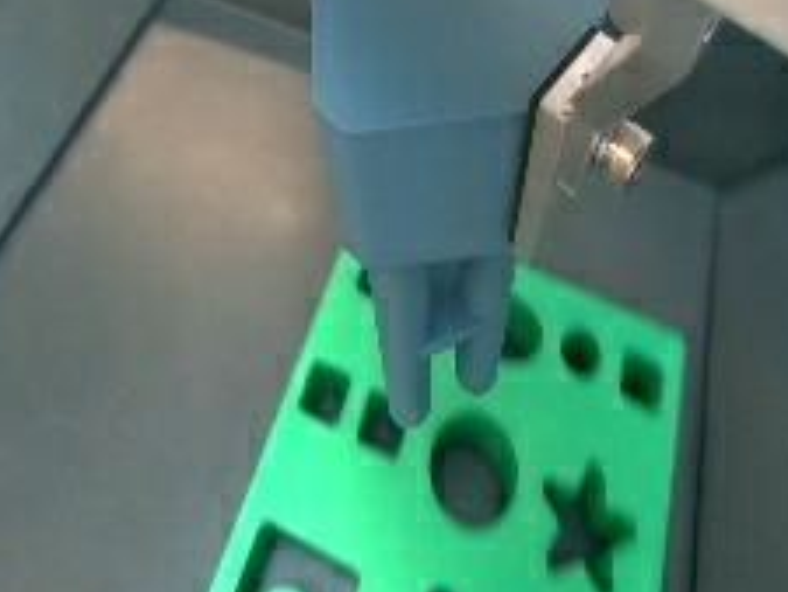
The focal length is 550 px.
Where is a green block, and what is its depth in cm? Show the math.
Pixel: (551, 583)
Edges: (259, 466), (667, 506)
Apparent size = sqrt((667 - 259)^2 + (506 - 466)^2) = 410 px
Physical size ≈ 23.9 cm
Depth = focal length * physical size / apparent size = 550 * 23.9 / 410 = 32.1 cm
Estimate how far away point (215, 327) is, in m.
0.41
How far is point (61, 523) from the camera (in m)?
0.35
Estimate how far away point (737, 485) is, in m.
0.35
